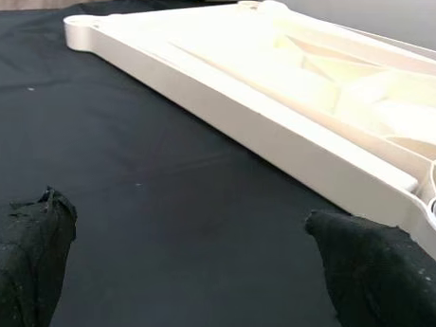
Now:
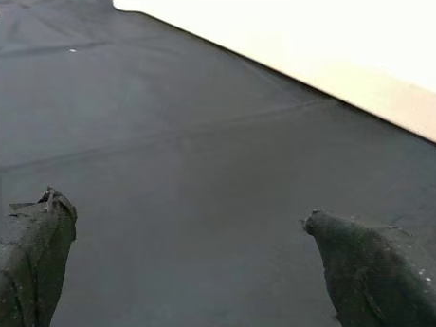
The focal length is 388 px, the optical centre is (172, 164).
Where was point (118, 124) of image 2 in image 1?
[74, 167]
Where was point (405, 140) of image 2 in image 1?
hidden
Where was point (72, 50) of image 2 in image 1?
[30, 89]
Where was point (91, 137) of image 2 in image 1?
[45, 181]
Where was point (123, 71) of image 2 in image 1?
[81, 111]
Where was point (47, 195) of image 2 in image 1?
on the gripper
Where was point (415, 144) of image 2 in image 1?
hidden
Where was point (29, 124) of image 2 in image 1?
out of view
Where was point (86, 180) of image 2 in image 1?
hidden
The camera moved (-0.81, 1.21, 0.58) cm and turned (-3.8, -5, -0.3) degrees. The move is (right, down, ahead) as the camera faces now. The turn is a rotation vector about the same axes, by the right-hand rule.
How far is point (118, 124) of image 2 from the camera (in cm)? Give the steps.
Match in image 1: (74, 167)
Lens distortion: small
Corrected for the turn = (74, 167) rotated by (3.8, 5, 0.3) degrees = (109, 141)
Disparity in y = 141 - 124 = 17 px
Pixels from centre = 141 - 164 = -23 px
Depth = (focal length × move down - pixels from centre × move ahead) / disparity = (388 × 1.21 - (-23) × 0.58) / 17 = (469.48 - (-13.34)) / 17 = 482.82 / 17 = 28.4 cm
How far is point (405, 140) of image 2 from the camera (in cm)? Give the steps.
Match in image 1: hidden, so can't triangulate
Estimated depth ≈ 28.6 cm
